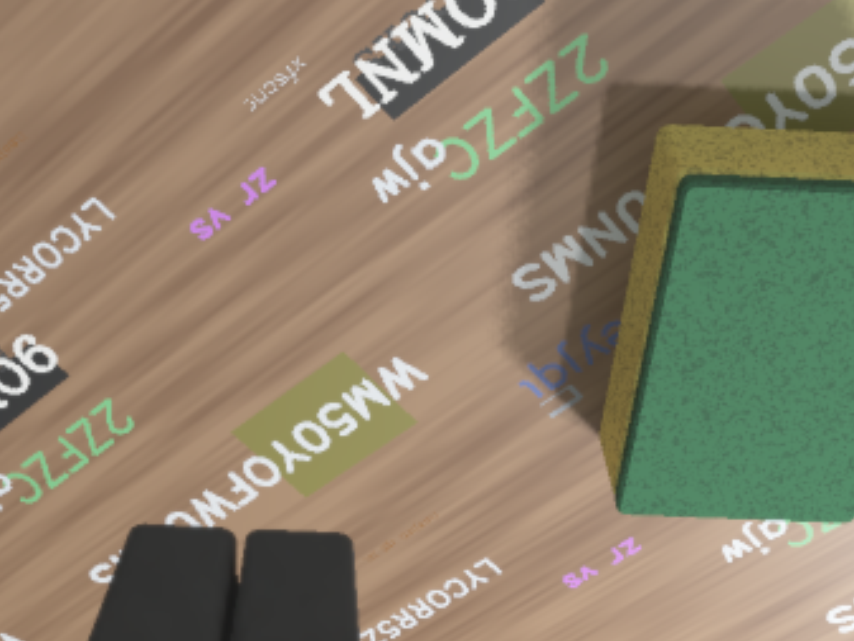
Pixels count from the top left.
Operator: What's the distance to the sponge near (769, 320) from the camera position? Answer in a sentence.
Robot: The distance from the camera to the sponge near (769, 320) is 13.1in.
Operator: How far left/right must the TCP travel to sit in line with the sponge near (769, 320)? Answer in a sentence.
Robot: Taken left-right from the claw, the sponge near (769, 320) is located 4.2in to the right.
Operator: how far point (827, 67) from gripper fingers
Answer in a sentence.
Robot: Point (827, 67) sits 10.5in from the gripper's fingertips.
